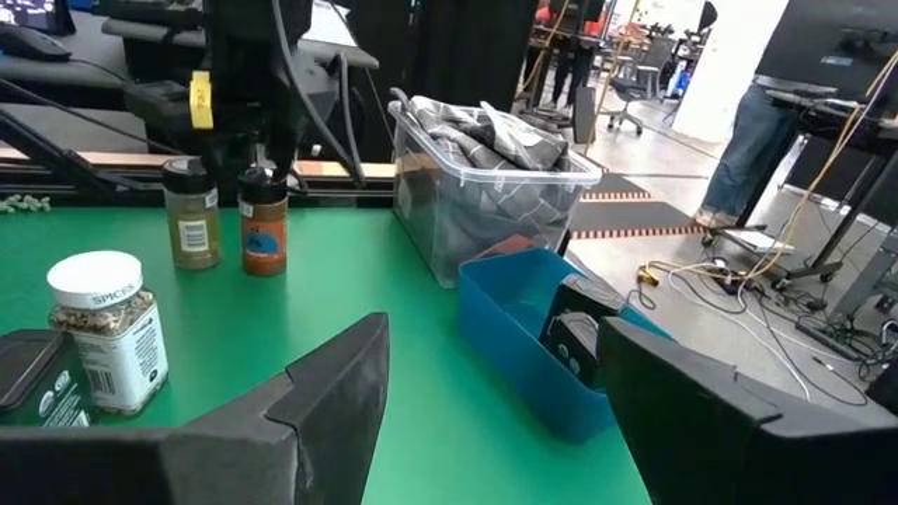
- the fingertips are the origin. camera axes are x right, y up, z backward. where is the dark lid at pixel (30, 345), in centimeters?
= (-24.4, -3.1, -13.8)
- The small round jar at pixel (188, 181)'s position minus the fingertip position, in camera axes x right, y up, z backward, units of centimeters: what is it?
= (-25.7, 8.6, -30.9)
